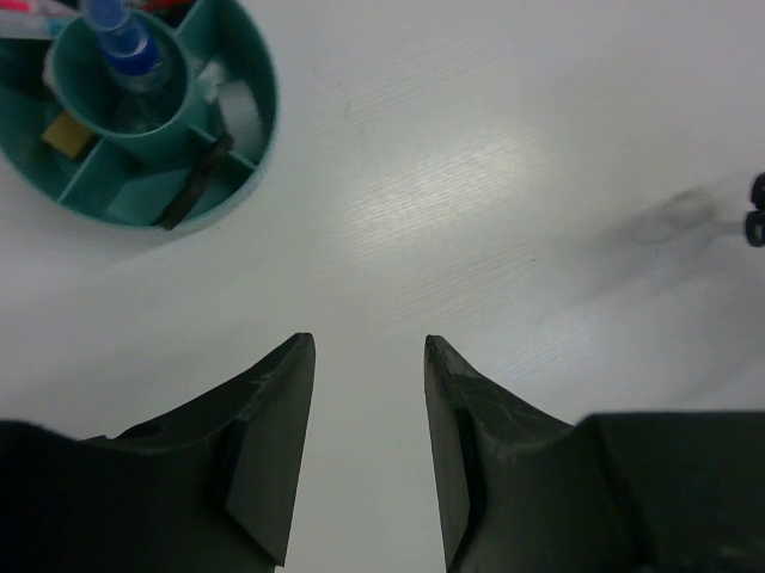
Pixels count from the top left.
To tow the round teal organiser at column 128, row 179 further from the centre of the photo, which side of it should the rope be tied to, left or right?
left
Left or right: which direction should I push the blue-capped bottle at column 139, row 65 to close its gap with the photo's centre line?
right
